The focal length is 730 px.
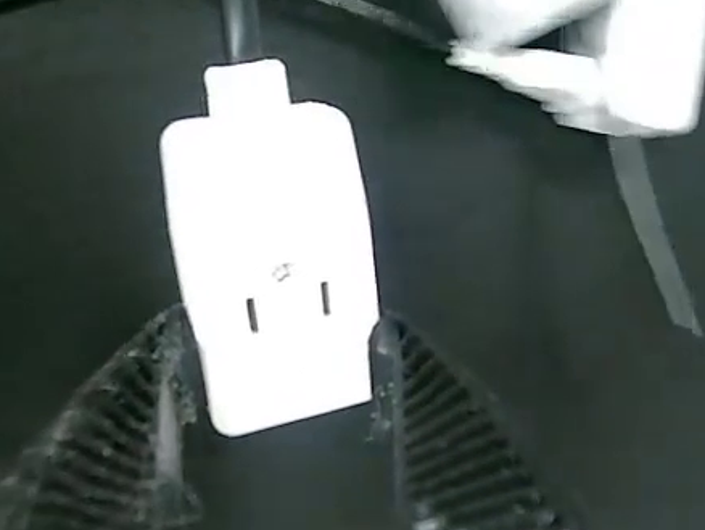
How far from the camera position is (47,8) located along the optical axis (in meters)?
0.183

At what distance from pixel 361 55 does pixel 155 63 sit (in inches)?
2.27

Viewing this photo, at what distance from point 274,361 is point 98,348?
9.7cm

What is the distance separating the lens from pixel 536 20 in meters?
0.183

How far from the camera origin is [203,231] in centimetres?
12.0

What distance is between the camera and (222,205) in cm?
12.0

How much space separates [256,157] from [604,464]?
0.642 feet

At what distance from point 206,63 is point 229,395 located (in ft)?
0.351

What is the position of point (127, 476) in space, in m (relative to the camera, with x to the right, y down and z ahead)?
(-0.028, 0.027, 0.092)

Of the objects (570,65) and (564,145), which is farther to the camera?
(564,145)

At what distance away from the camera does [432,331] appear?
0.232 metres

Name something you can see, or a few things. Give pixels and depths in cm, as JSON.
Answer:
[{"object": "white outlet socket", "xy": [274, 244], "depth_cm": 12.2}]

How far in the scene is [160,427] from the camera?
100 millimetres

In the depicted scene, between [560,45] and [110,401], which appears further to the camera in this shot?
[560,45]

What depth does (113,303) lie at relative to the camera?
20.3cm

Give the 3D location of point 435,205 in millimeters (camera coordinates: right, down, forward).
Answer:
(25, -18, 224)

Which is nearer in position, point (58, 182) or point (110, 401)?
point (110, 401)

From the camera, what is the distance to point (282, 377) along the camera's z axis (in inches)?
4.99
